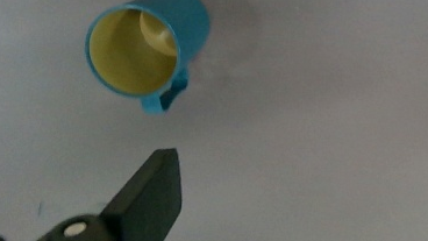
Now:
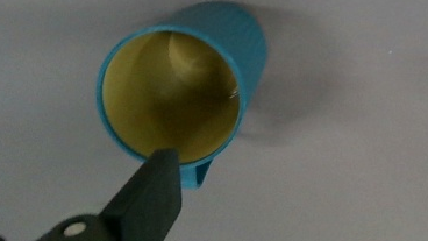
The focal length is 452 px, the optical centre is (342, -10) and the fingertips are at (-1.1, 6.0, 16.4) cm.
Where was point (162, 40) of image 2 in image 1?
[133, 16]
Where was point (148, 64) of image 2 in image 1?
[123, 32]
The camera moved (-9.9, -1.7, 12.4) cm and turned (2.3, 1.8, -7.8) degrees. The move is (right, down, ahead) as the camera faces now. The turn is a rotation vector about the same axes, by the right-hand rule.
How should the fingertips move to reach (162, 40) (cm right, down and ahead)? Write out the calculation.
In image 1: (133, 16)
Lens distortion: small
Corrected for the turn = (133, 16) rotated by (-2.3, -1.8, 7.8) degrees = (112, 5)
Shift in x = 112 - 162 = -50 px
Pixels from centre = 112 - 342 = -230 px
Depth = (focal length * move right - pixels from centre * move ahead) / shift = (452 * (-9.9) - (-230) * 12.4) / (-50) = (-4474.8 - (-2852)) / (-50) = -1622.8 / (-50) = 32.5 cm
Right of the camera = (x - centre x) * depth / focal length = (162 - 342) * 32.5 / 452 = -12.9 cm
Down from the camera = (y - centre y) * depth / focal length = (40 - (-10)) * 32.5 / 452 = 3.6 cm
From the fingertips = (right, down, depth) - fingertips = (-12.9, 3.6, 32.5) - (-1.1, 6.0, 16.4) = (-11.8, -2.4, 16.1) cm
If I closed now, would that point be between the fingertips? no
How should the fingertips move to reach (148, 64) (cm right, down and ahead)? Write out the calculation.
In image 1: (123, 32)
Lens distortion: small
Corrected for the turn = (123, 32) rotated by (-2.3, -1.8, 7.8) degrees = (99, 19)
Shift in x = 99 - 148 = -49 px
Pixels from centre = 99 - 342 = -243 px
Depth = (focal length * move right - pixels from centre * move ahead) / shift = (452 * (-9.9) - (-243) * 12.4) / (-49) = (-4474.8 - (-3013.2)) / (-49) = -1461.6 / (-49) = 29.8 cm
Right of the camera = (x - centre x) * depth / focal length = (148 - 342) * 29.8 / 452 = -12.8 cm
Down from the camera = (y - centre y) * depth / focal length = (64 - (-10)) * 29.8 / 452 = 4.9 cm
From the fingertips = (right, down, depth) - fingertips = (-12.8, 4.9, 29.8) - (-1.1, 6.0, 16.4) = (-11.7, -1.1, 13.4) cm
If I closed now, would that point be between the fingertips? no
